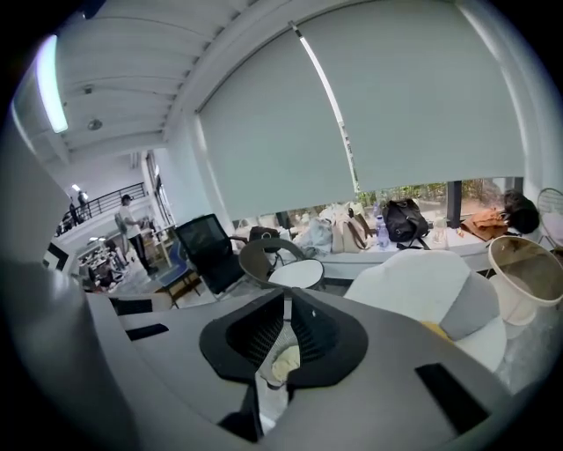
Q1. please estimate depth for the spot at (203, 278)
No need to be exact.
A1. Roughly 36 inches.

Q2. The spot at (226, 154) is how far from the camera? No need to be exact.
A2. Approximately 57 inches.

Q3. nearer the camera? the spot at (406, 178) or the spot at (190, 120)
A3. The spot at (406, 178) is nearer.

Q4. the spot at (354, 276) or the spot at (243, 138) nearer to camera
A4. It's the spot at (354, 276).

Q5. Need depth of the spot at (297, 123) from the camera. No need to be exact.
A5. The camera is 37 inches from the spot at (297, 123).

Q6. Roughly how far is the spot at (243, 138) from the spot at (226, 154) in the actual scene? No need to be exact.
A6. Somewhere around 14 inches.

